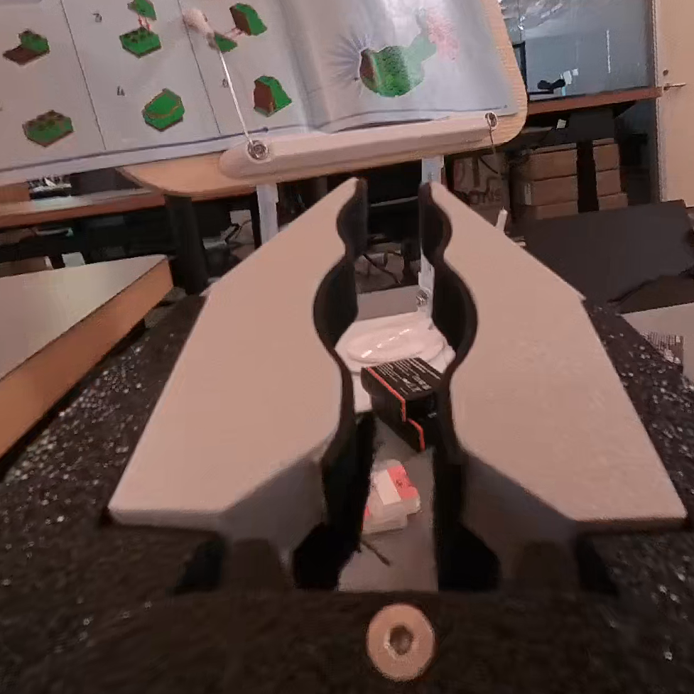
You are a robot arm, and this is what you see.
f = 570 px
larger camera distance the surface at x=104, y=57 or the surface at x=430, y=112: surface at x=430, y=112
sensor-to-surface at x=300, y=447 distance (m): 0.074
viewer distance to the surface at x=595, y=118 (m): 1.594
